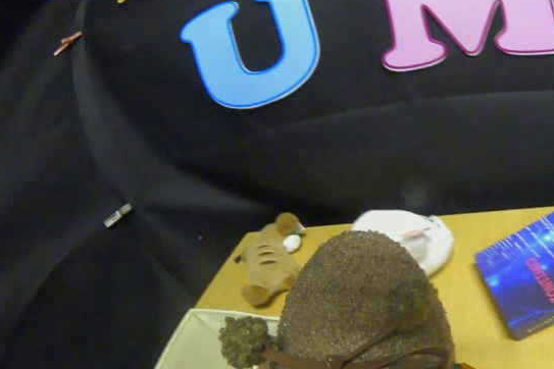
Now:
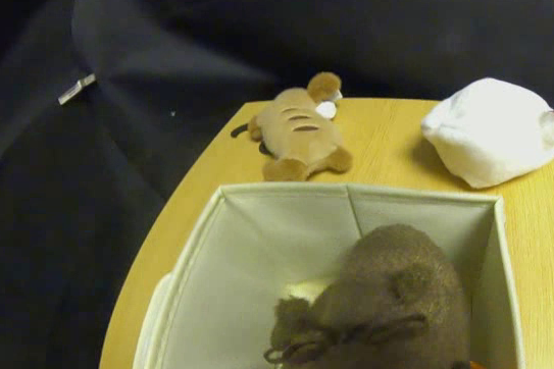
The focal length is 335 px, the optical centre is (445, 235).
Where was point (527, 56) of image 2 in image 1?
[442, 165]
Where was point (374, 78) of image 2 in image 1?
[333, 207]
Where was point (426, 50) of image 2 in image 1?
[360, 179]
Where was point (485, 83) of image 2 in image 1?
[369, 214]
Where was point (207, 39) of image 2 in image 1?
[207, 181]
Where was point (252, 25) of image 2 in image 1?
[234, 172]
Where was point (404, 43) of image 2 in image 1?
[342, 176]
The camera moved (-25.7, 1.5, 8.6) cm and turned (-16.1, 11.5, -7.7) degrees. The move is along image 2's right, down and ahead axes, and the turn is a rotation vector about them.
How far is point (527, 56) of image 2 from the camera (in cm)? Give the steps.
Same point in image 1: (442, 165)
Lens distortion: too large to triangulate
Depth by eye ≈ 52.0 cm
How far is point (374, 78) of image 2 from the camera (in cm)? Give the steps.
Same point in image 1: (333, 207)
Lens distortion: too large to triangulate
Depth by eye ≈ 56.6 cm
